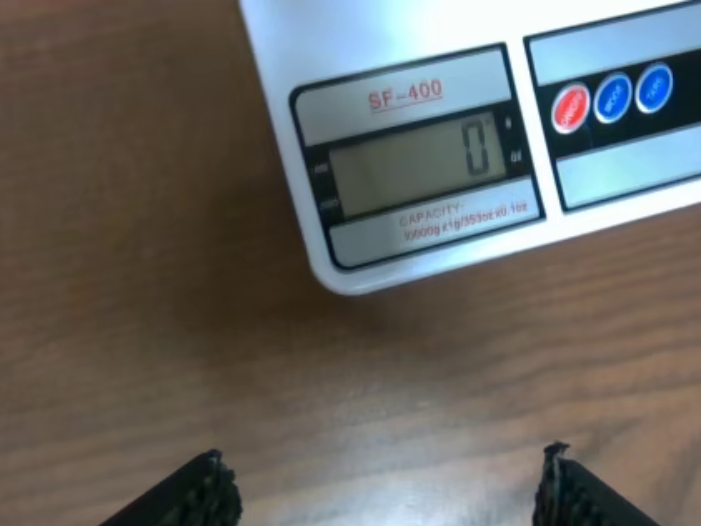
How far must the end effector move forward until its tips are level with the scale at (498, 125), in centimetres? 9.9 centimetres.
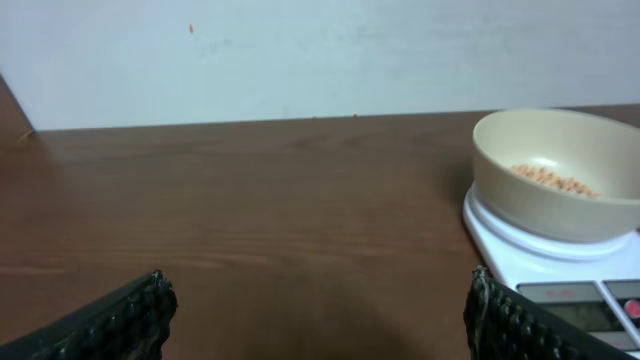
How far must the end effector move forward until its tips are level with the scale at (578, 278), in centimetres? 13.8 centimetres.
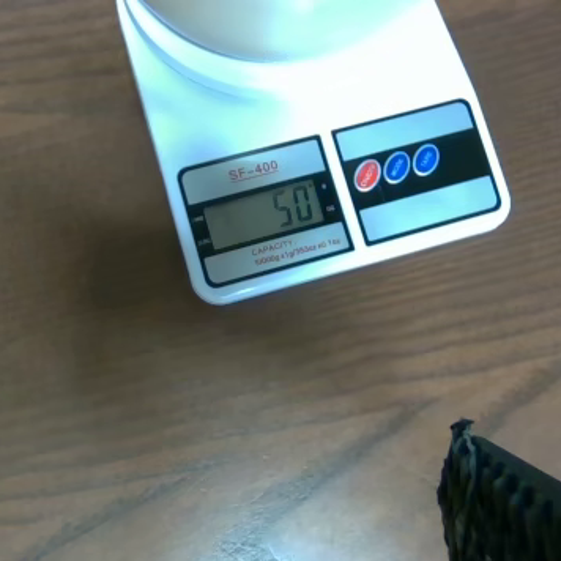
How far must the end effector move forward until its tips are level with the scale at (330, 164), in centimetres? 16.0 centimetres.
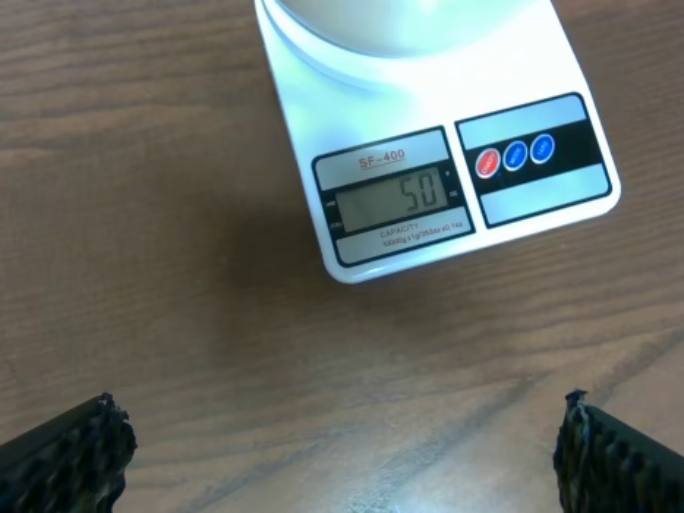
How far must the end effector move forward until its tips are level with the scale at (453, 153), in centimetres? 16.0 centimetres.
